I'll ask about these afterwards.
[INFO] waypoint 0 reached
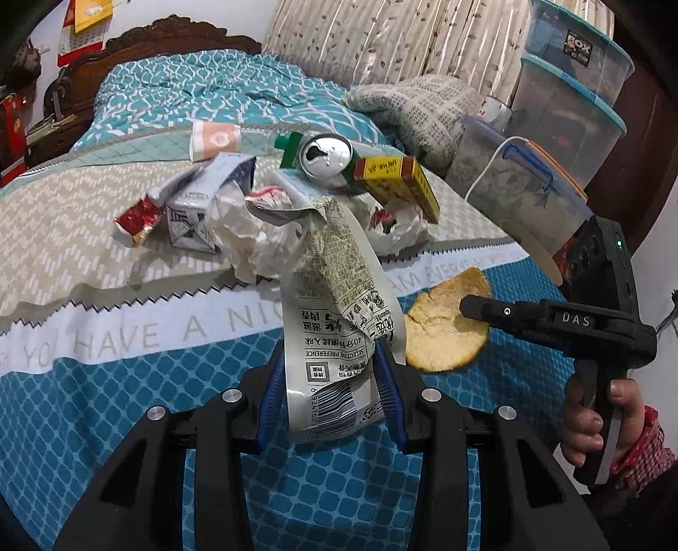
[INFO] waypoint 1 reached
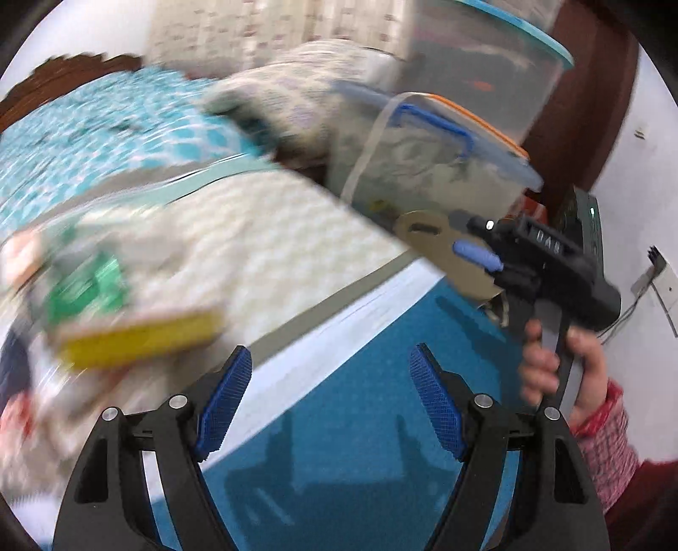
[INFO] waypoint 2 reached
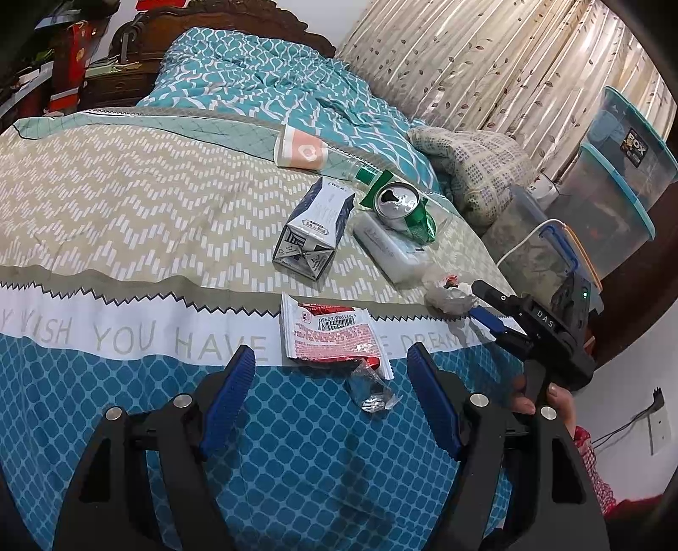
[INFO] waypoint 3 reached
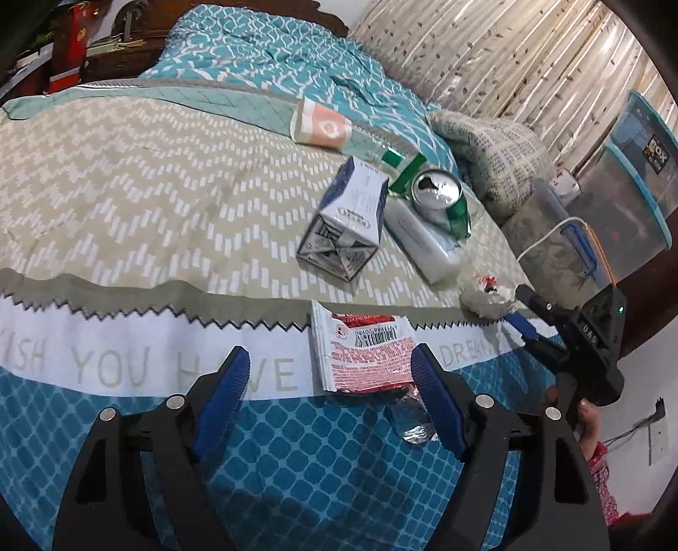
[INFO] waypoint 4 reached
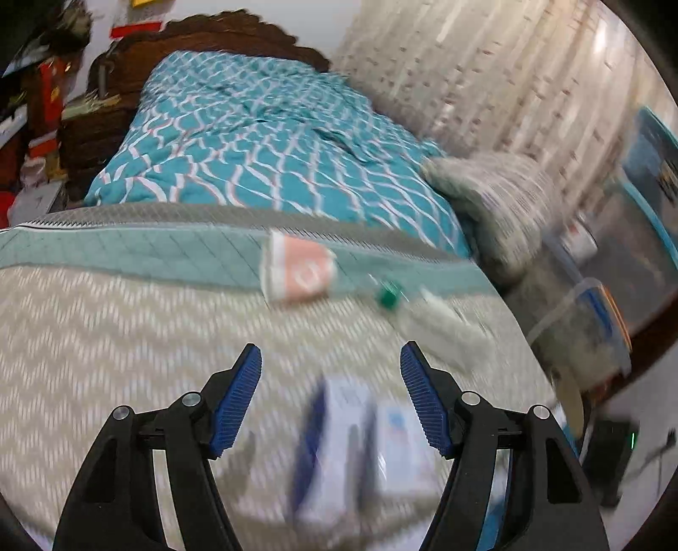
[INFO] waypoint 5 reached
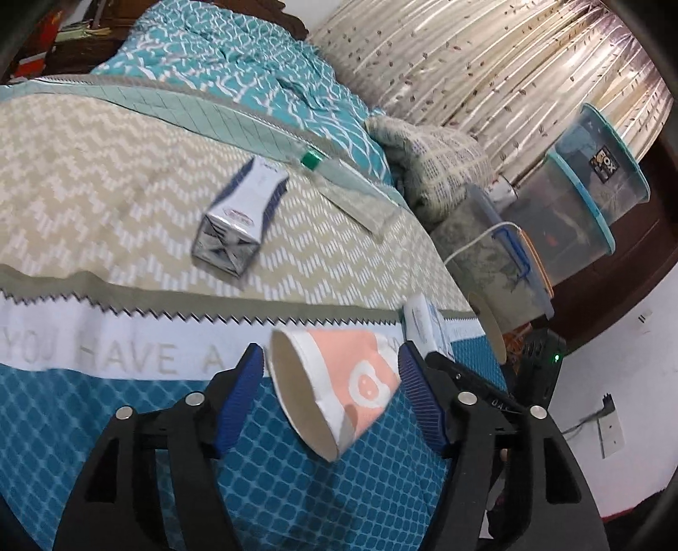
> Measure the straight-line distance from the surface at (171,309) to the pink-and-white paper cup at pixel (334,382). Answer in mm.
The distance is about 116 mm.
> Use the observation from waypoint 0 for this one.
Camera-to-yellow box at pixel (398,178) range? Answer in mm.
The depth is 208 mm.
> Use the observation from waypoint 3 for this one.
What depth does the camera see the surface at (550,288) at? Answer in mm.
About 560 mm from the camera.
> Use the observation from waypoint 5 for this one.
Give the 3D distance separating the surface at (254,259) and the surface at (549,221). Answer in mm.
Just about 811 mm.
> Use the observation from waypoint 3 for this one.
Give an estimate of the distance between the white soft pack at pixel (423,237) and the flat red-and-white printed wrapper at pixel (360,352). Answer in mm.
Straight line: 141 mm.
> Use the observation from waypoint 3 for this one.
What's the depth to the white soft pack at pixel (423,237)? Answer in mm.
It's roughly 240 mm from the lens.
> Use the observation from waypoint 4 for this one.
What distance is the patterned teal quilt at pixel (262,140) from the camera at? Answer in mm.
I'd say 652 mm.
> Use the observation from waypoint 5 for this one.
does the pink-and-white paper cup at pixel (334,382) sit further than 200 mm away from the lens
No
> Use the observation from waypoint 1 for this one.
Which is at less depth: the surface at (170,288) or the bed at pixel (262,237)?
the surface at (170,288)
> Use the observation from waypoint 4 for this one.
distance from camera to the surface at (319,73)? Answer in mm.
Somewhere near 1544 mm.
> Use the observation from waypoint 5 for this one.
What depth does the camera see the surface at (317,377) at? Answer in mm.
It's about 143 mm away.
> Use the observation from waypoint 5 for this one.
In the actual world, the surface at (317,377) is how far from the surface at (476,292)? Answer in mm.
Roughly 715 mm.
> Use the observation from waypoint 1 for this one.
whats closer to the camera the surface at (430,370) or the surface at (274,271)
The surface at (430,370) sits closer.
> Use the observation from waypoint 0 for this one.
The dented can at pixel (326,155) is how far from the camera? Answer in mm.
Around 236 mm.
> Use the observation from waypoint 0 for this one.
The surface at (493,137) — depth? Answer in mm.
Looks like 497 mm.
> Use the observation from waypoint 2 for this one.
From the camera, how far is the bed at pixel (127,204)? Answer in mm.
Close to 183 mm.
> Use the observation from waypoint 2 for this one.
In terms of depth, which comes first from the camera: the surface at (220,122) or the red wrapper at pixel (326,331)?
The nearer one is the red wrapper at pixel (326,331).
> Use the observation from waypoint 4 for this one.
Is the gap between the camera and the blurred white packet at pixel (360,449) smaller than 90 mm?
No
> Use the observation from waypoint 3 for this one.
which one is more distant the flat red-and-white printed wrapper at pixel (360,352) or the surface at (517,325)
It's the surface at (517,325).
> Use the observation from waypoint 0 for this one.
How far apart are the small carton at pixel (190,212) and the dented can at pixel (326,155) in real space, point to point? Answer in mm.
It comes to 142 mm.
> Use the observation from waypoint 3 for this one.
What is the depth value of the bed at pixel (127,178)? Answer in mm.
I'd say 147 mm.
